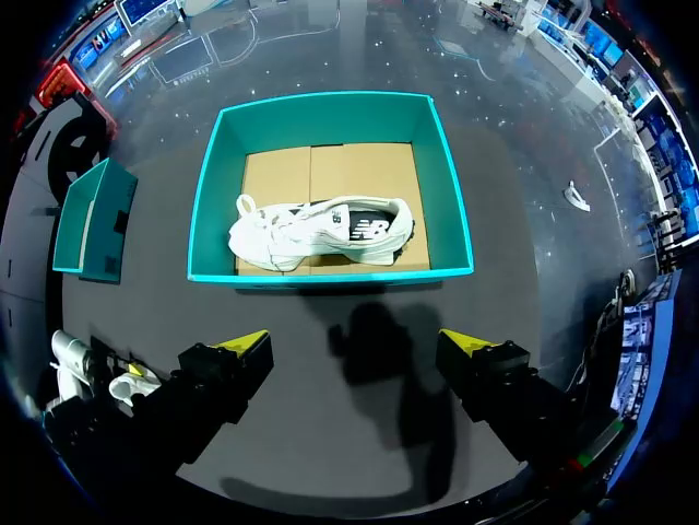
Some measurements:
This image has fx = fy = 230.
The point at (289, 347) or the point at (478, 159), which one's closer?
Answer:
point at (289, 347)
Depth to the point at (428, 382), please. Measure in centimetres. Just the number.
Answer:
35.5
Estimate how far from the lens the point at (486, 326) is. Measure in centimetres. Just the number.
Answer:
37.9
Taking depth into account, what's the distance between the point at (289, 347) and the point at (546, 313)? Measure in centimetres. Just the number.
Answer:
55.6
